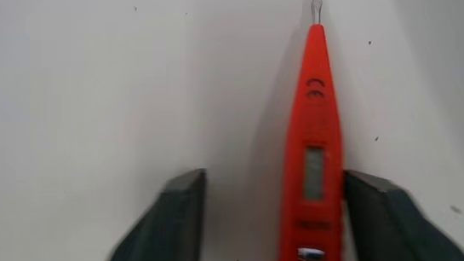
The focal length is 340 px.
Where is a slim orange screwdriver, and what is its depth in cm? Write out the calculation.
Location: (314, 188)
Edges: (284, 171), (342, 172)
Size in the image = √((342 - 284)² + (172 - 171)²) = 58 px
True size ≈ 1.6 cm
Distance = focal length · true size / size in the image = 340 · 1.6 / 58 = 9.4 cm
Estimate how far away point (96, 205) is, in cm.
10.3
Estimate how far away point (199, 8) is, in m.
0.12
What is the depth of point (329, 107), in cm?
9.6
